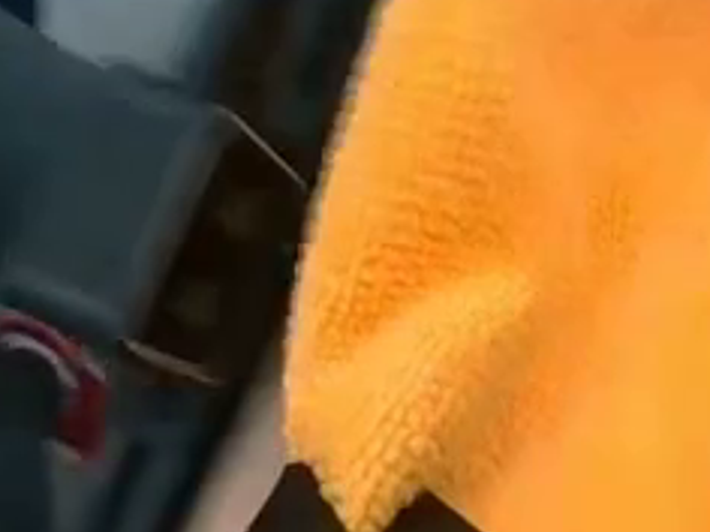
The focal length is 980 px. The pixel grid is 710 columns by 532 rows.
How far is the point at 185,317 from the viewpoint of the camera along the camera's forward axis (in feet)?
0.56

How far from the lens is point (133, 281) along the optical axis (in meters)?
0.16

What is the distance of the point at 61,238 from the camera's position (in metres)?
0.16

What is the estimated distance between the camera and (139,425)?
8.04 inches

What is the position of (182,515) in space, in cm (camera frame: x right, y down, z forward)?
(-3.7, 5.3, 20.2)

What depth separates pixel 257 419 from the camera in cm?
20.4

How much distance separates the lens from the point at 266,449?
202mm

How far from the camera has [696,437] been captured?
15.9cm

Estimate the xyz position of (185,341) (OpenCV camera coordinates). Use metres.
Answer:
(-0.031, 0.014, 0.173)

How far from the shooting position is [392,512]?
0.292 feet

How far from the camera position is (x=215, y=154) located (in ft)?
0.54

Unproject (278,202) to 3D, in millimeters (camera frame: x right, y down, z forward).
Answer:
(-15, -12, 188)

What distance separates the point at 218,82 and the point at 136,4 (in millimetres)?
63
